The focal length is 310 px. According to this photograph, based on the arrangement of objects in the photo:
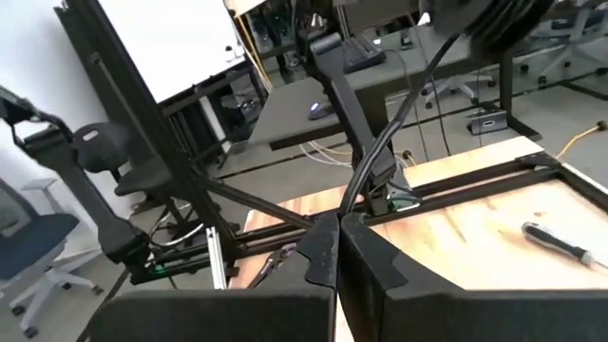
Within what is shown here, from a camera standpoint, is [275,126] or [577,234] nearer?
[577,234]

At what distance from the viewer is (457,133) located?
2.38 meters

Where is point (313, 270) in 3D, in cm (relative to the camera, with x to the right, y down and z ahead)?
(0.1, 2.1, 6.5)

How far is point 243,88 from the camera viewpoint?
3.47 meters

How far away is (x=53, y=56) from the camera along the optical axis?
7.628ft

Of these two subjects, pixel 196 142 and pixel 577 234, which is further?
pixel 196 142

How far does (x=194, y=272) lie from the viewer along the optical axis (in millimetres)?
747

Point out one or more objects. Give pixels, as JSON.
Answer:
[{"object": "cord", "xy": [382, 141]}]

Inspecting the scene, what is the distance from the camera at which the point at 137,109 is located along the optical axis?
1.787 feet

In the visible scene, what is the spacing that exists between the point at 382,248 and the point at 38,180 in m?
2.81

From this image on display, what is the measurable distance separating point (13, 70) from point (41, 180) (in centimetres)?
77.8

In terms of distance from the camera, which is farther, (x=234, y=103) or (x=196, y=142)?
(x=234, y=103)

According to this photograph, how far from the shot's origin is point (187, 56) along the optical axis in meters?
2.58

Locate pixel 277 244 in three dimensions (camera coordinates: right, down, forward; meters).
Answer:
(-0.074, 0.168, 0.708)

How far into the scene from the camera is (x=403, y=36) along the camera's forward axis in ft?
3.76

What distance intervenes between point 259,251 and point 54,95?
2.53 m

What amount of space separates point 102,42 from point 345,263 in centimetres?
58.2

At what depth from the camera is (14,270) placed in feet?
5.77
